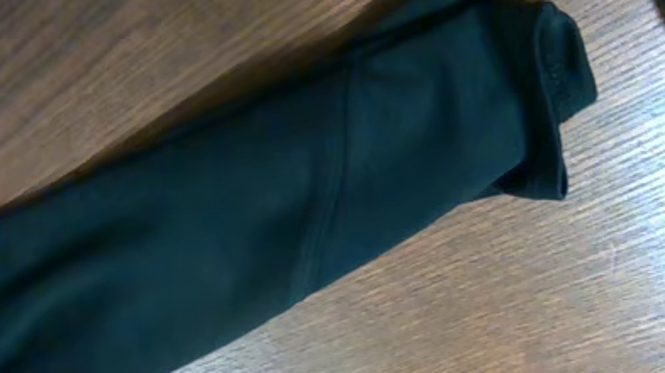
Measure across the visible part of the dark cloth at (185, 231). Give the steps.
True span ~ 8.4 cm
Endpoints: (148, 149), (234, 338)
Apparent span = sqrt((234 - 148)**2 + (338 - 149)**2) = 208 px
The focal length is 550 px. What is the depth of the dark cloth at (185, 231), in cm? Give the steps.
Depth = focal length * true span / apparent span = 550 * 8.4 / 208 = 22.2 cm
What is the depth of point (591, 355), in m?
0.217
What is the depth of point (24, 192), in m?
0.217
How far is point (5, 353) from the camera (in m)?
0.253
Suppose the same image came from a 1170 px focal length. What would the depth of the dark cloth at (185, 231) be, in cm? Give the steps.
Depth = focal length * true span / apparent span = 1170 * 8.4 / 208 = 47.2 cm
